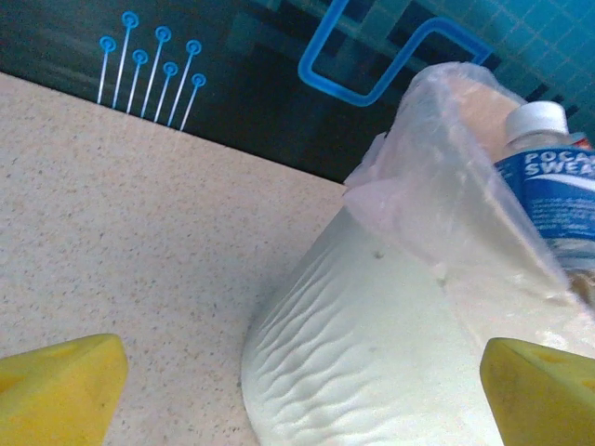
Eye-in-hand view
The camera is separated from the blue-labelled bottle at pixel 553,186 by 167 mm.
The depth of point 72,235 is 357 mm.
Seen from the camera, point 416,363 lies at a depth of 178 mm.
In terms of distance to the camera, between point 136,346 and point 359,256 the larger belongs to point 136,346.
